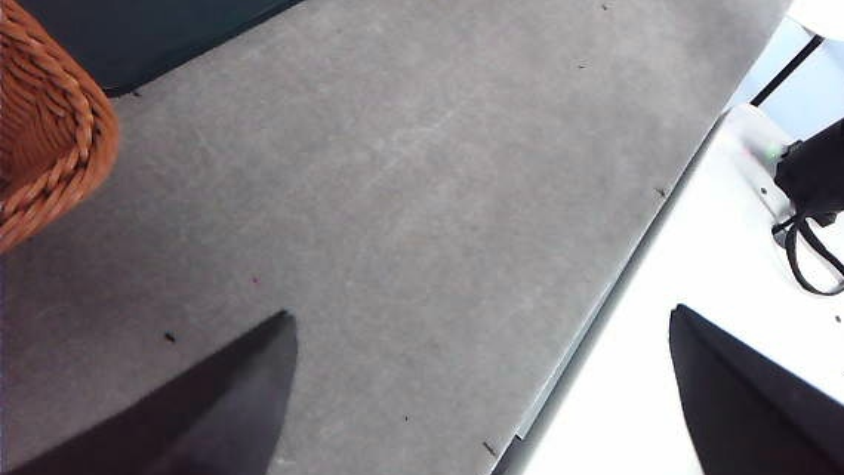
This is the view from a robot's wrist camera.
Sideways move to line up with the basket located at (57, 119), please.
Around 16.7 centimeters to the left.
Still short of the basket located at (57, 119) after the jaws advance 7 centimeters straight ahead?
Yes
